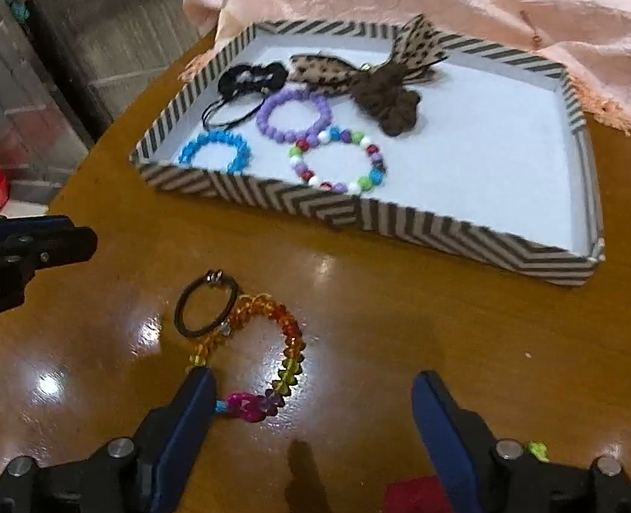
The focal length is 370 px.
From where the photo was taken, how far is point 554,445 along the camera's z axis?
0.14 meters

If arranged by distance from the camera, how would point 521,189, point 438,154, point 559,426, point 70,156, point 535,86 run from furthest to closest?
point 70,156 > point 535,86 > point 438,154 > point 521,189 > point 559,426

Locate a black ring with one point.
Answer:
(205, 310)

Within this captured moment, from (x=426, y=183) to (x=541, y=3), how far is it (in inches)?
10.90

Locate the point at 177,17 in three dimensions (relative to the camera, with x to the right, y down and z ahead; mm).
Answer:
(-346, -615, 748)

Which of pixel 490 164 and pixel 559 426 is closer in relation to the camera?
pixel 559 426

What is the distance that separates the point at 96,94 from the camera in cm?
106.9

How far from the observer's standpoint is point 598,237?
0.17 metres

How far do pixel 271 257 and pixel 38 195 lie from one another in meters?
2.25

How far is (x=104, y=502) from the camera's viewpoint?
52 millimetres

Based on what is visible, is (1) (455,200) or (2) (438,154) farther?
(2) (438,154)

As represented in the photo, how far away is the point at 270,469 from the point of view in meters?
0.16

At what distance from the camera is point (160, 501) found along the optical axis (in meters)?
0.06

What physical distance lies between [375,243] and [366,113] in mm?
127

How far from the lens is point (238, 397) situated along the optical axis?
6.72 inches

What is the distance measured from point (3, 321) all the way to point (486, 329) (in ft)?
1.26

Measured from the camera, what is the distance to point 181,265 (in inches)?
9.42

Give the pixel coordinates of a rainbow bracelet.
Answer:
(267,349)

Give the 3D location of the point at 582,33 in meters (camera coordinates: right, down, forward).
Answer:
(0.282, -0.243, 0.260)
